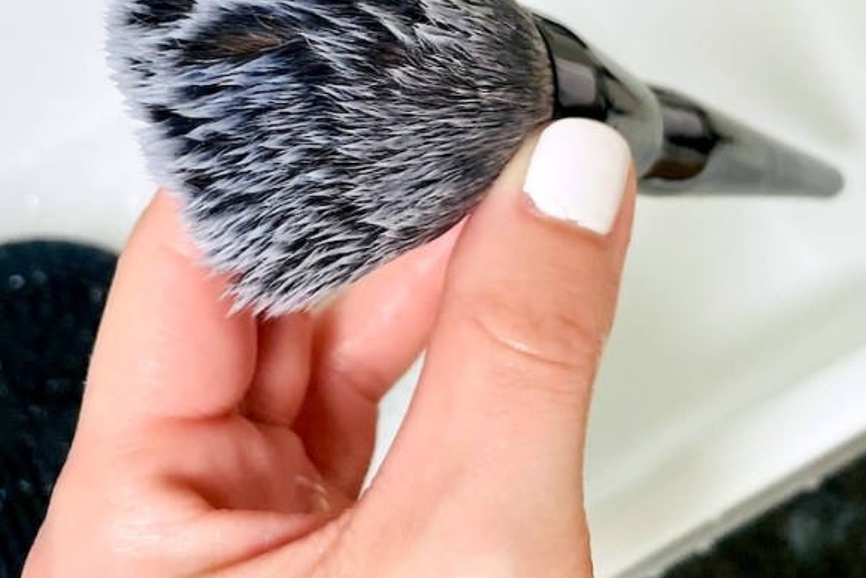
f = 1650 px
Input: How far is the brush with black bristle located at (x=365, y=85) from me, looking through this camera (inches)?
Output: approximately 10 inches
